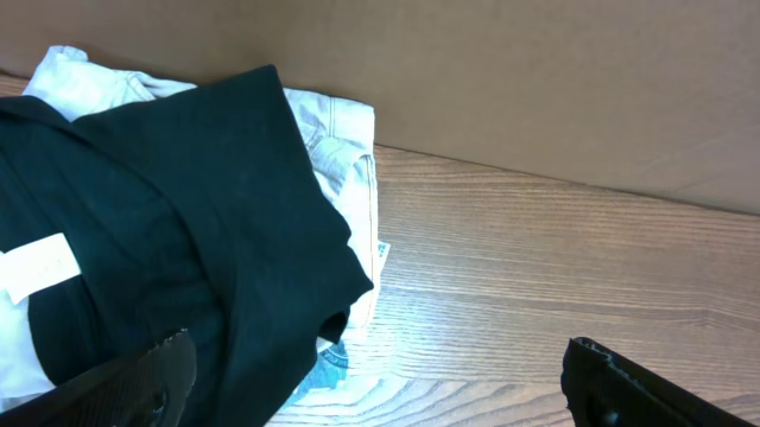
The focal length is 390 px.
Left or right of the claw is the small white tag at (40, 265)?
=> left
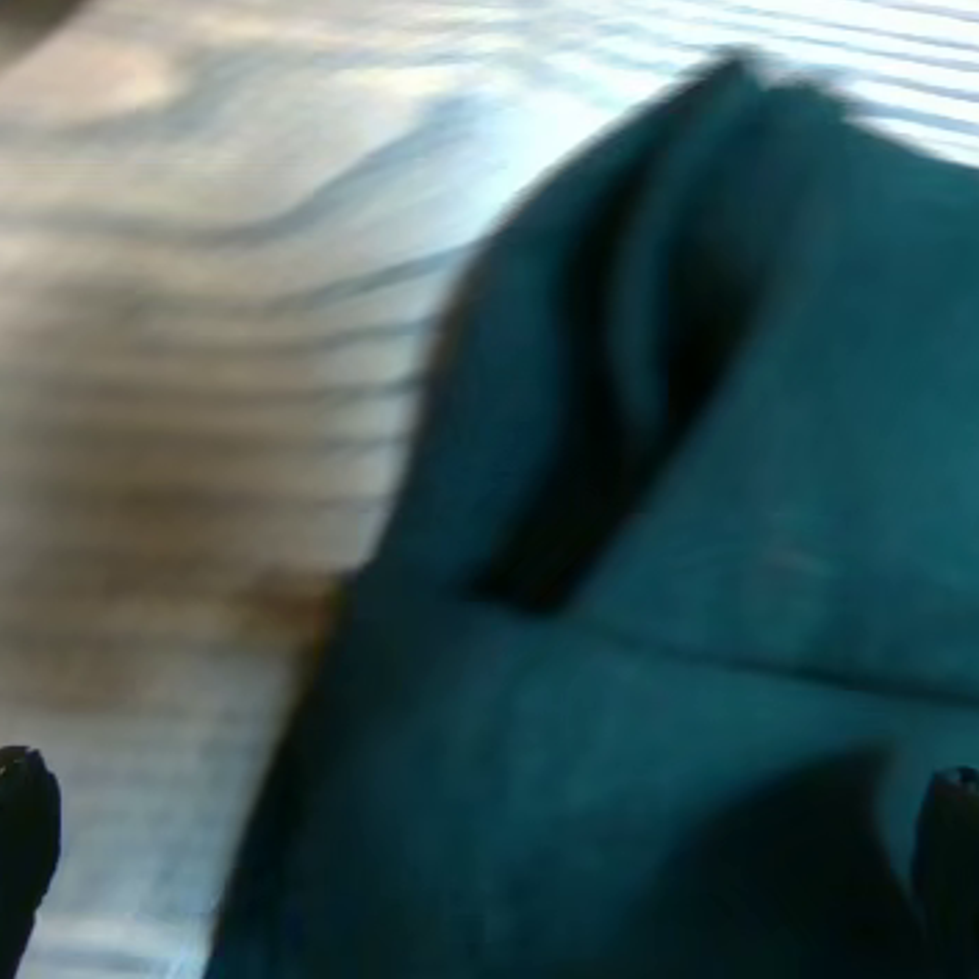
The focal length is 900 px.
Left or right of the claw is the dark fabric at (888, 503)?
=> right
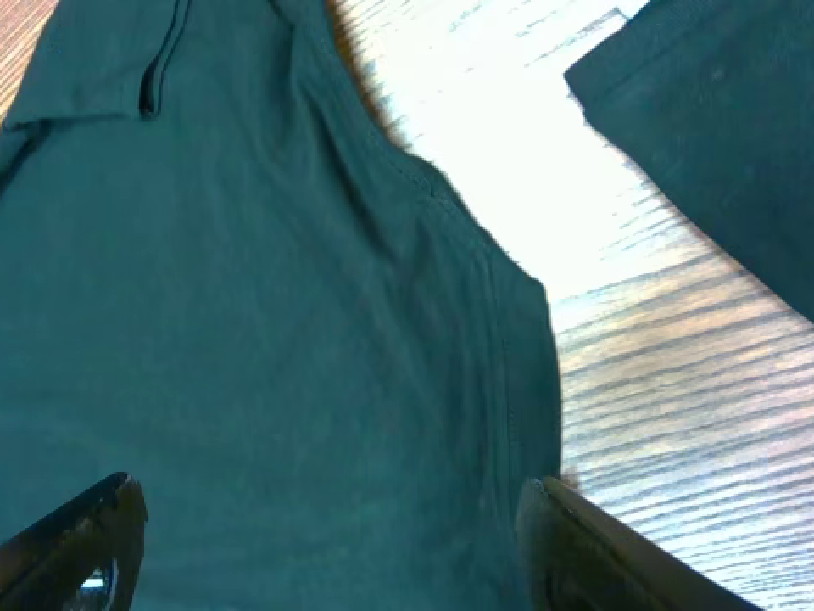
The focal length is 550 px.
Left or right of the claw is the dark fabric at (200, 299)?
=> left
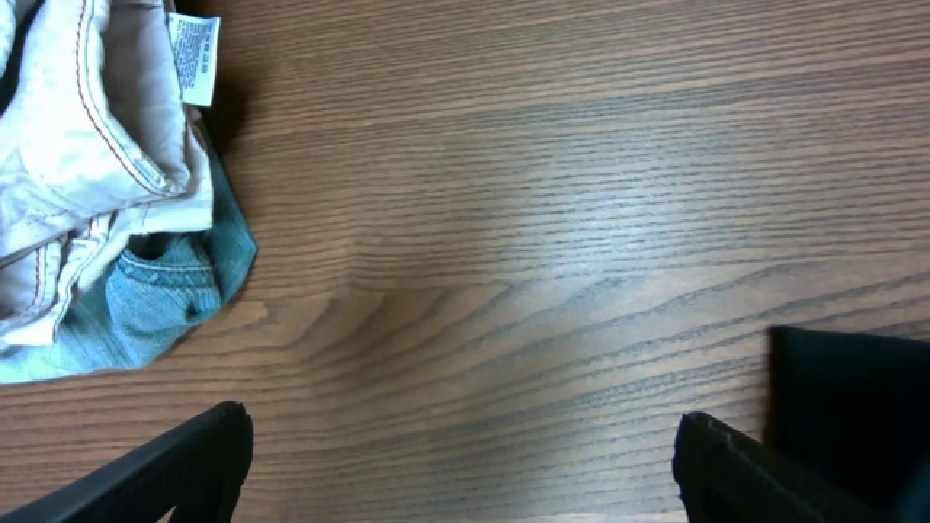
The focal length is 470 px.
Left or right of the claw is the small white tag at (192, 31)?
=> left
